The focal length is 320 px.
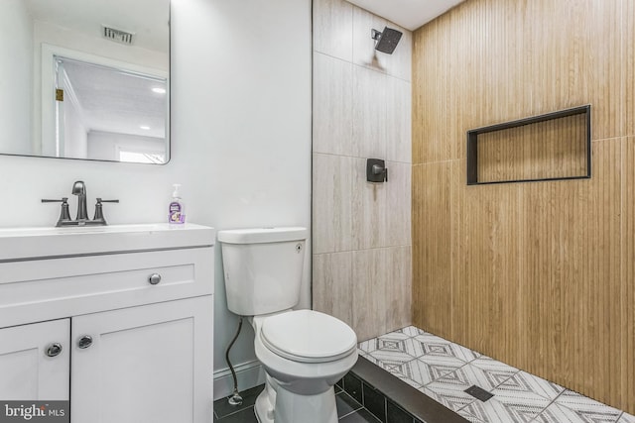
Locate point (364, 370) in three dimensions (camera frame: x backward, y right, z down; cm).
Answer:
(-166, 24, 81)

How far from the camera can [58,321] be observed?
0.94 m

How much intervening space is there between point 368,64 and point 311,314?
5.36 feet

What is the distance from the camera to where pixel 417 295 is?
7.70ft

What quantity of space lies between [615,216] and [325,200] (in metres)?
1.39

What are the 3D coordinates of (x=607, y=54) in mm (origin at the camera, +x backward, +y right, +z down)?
(-1473, 1316, -711)

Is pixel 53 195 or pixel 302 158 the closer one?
pixel 53 195

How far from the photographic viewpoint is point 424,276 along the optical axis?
2.30 meters

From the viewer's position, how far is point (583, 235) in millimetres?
1548

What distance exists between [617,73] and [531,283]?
3.48ft

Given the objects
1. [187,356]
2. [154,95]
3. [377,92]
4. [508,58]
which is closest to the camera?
[187,356]

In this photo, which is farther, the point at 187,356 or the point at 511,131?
the point at 511,131

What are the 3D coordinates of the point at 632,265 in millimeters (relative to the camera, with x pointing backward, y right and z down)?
(-1406, 1364, 236)

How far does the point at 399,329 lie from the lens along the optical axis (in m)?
2.30

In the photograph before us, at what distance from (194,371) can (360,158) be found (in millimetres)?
1505

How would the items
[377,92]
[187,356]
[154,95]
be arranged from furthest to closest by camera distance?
[377,92] > [154,95] > [187,356]

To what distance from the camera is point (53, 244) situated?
3.04 ft

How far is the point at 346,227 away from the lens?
2.05 m

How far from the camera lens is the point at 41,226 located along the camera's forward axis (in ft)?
4.17

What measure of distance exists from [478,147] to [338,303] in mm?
1317

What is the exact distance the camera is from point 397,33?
204 centimetres

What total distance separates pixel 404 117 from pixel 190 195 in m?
1.58

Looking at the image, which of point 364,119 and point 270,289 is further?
point 364,119
